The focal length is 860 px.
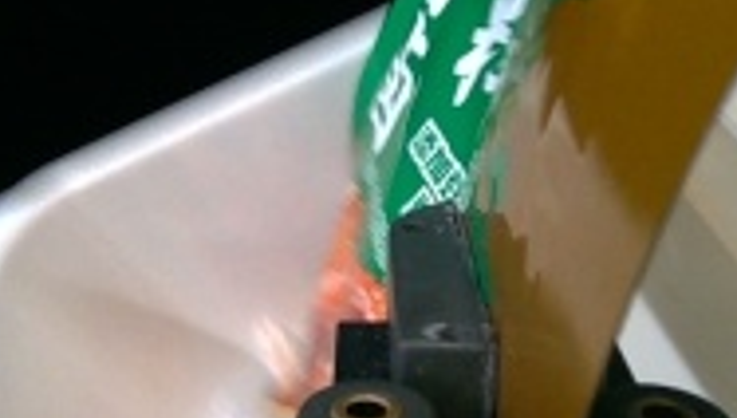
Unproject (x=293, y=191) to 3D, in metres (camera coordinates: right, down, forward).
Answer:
(-0.019, -0.004, 0.214)

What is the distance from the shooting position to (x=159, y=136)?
0.194 m

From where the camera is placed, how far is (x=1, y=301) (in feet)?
0.600

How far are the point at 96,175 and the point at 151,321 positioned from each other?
0.049m

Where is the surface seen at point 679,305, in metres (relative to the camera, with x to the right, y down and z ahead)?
(0.082, 0.025, 0.225)

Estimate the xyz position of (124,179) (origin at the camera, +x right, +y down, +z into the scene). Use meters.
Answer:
(-0.056, -0.007, 0.195)

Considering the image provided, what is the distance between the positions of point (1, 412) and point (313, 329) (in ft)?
0.305

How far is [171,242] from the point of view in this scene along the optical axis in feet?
0.699

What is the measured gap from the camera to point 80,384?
0.196 m

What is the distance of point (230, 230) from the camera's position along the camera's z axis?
217 mm

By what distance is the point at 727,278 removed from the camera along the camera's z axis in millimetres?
223

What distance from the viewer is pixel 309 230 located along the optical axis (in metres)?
0.225

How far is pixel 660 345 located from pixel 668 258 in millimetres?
25

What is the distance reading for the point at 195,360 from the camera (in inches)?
9.30

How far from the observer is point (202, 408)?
0.772ft
